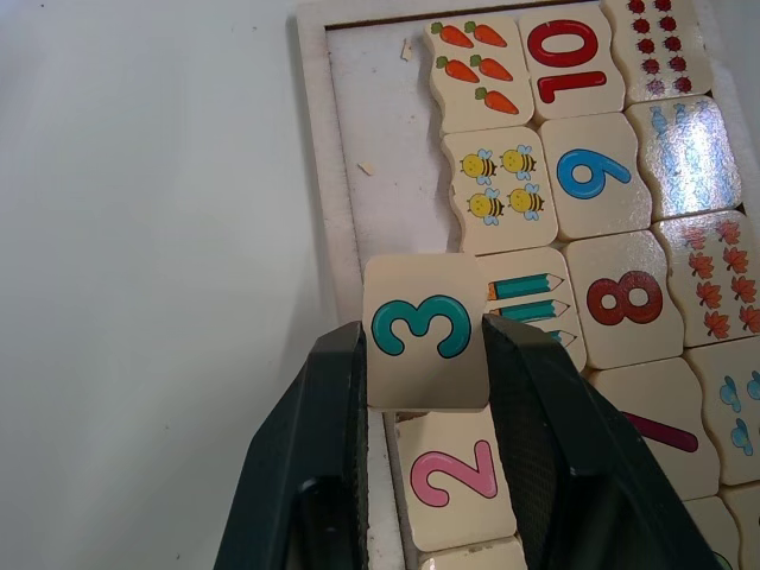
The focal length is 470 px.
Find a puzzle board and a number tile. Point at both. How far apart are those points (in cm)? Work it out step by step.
Puzzle board: at (394, 210), depth ≈ 13.3 cm
Number tile: at (658, 394), depth ≈ 12.5 cm
Offset across the image ≈ 8.7 cm
Depth offset = 13.3 - 12.5 = 0.8 cm
Distance = √(offset across the image² + depth offset²) = √(8.7² + 0.8²) = 8.7 cm
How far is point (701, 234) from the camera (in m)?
0.132
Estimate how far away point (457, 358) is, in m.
0.095
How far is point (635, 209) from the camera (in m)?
0.132
